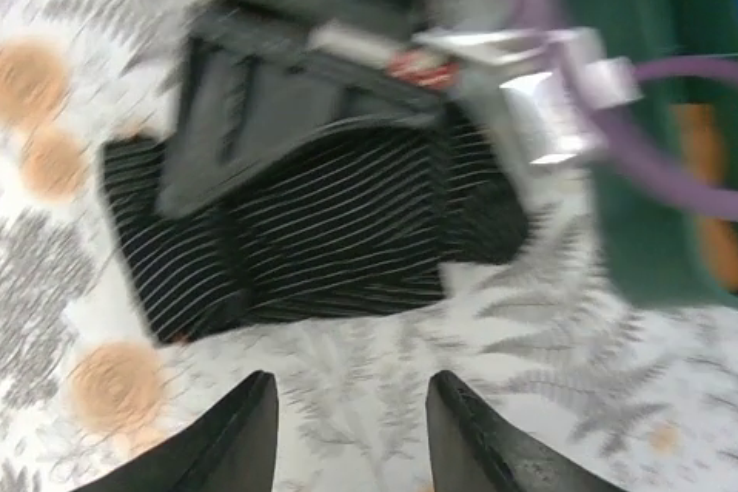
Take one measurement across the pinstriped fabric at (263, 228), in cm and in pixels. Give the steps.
Actual span ≈ 18.4 cm
Endpoints: (120, 243), (517, 203)
Apparent span = sqrt((517 - 120)^2 + (243 - 203)^2) = 399 px
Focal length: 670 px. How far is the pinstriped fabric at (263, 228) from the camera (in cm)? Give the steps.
Distance = focal length * actual span / apparent span = 670 * 18.4 / 399 = 30.9 cm
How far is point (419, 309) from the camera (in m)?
0.332
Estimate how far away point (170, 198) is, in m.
0.277
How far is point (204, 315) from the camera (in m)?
0.294
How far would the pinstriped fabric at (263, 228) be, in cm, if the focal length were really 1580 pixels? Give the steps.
Distance = focal length * actual span / apparent span = 1580 * 18.4 / 399 = 72.9 cm
